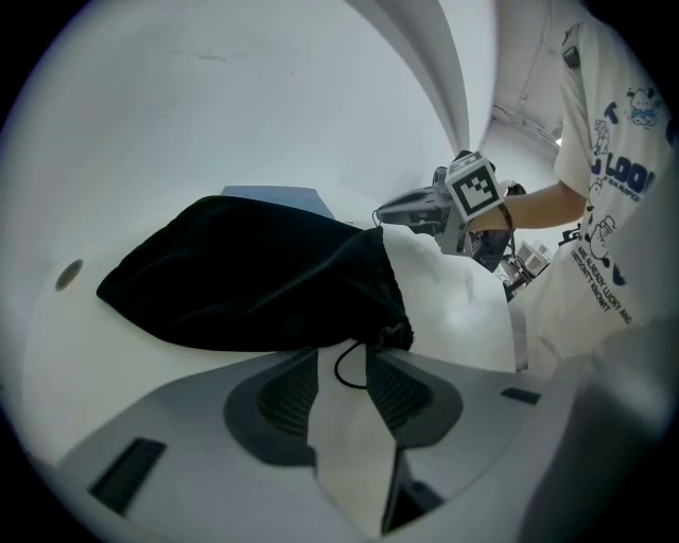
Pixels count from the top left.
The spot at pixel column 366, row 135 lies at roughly 39.3 cm from the camera.
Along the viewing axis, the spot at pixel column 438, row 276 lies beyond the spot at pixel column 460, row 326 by 5.9 cm.
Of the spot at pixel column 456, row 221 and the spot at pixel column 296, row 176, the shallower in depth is the spot at pixel column 456, row 221.
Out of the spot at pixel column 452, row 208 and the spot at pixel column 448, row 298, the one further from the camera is the spot at pixel column 448, row 298.
